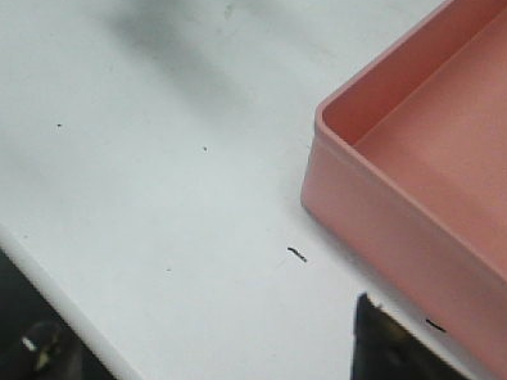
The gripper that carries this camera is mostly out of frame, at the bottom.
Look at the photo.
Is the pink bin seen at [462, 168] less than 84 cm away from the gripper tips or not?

yes

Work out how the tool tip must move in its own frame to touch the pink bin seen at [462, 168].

18.5 cm to the right; 7.6 cm down; 34.2 cm forward

